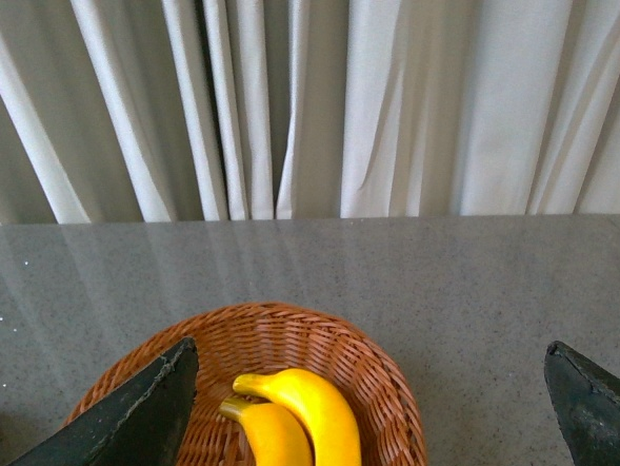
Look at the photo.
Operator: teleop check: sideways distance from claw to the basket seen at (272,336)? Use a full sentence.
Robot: Taken left-right from the claw, the basket seen at (272,336) is located 0.067m to the left.
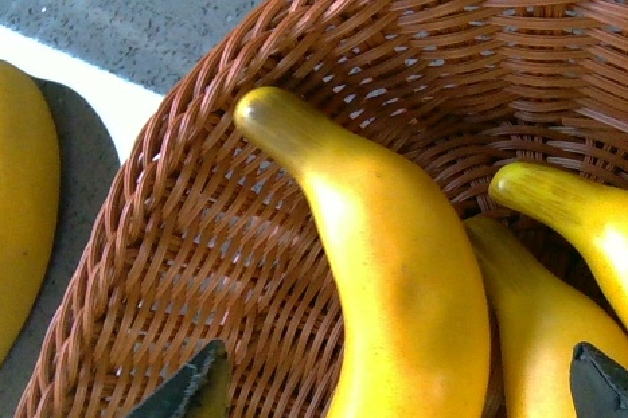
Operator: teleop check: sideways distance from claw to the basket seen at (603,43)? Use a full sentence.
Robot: Taken left-right from the claw, the basket seen at (603,43) is located 0.056m to the right.
